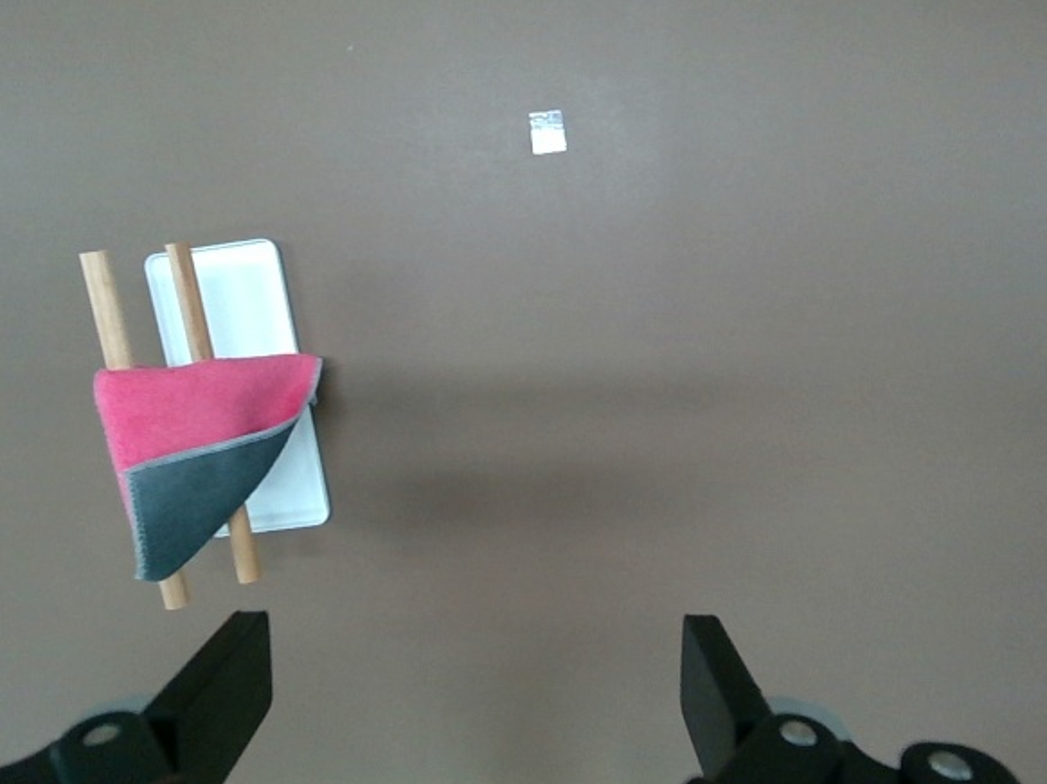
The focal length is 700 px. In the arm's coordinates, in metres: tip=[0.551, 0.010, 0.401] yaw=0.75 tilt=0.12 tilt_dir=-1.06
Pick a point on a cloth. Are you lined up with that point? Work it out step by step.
Cloth: at (200, 459)
Spot straight below the gripper: (525, 337)
Offset right in the image ≈ -0.211 m
Offset up in the image ≈ -0.056 m
Image right, in the arm's axes = (cos(yaw), sin(yaw)) = (cos(0.75), sin(0.75)) = (0.732, 0.682)
Image up, in the arm's axes = (-sin(yaw), cos(yaw)) = (-0.682, 0.732)
Move = offset right × image right + offset up × image up = -0.211 × (0.732, 0.682) + (-0.056) × (-0.682, 0.732) = (-0.116, -0.185) m
Target = tip + move = (0.551, 0.010) + (-0.116, -0.185) = (0.435, -0.175) m
Distance to move = √((-0.116)² + (-0.185)²) = 0.218 m
Lined up (within 0.02 m)? 0.218 ≥ 0.02, so no
